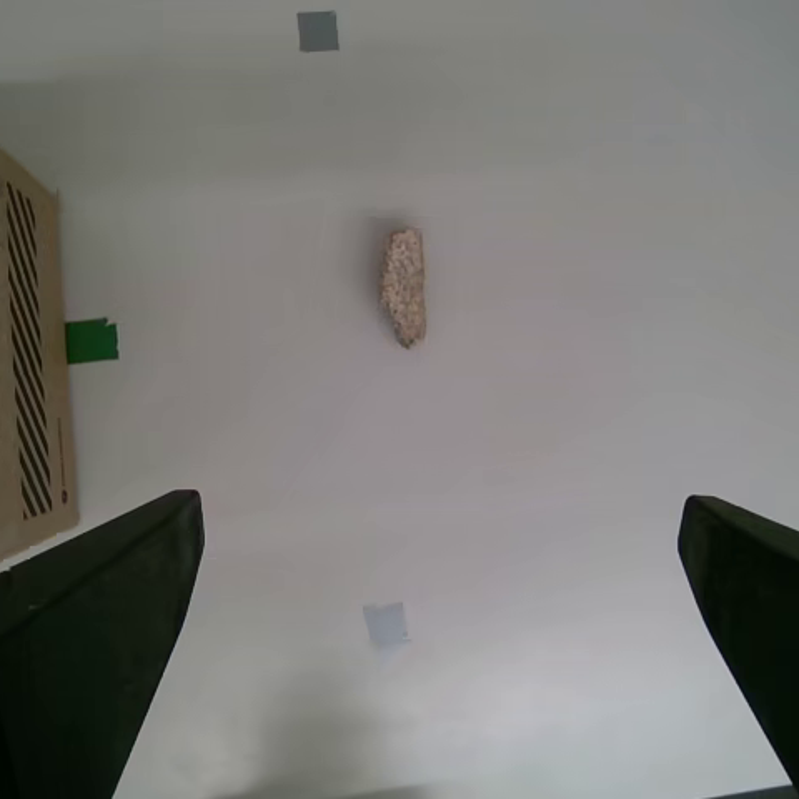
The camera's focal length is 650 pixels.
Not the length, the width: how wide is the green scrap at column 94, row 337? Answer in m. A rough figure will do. Approximately 0.03 m.
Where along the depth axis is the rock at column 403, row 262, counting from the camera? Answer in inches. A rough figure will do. Approximately 15 in.
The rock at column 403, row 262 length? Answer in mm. Approximately 66 mm.
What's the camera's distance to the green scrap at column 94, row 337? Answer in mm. Approximately 392 mm.
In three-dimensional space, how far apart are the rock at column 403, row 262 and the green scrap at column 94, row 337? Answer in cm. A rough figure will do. Approximately 19 cm.
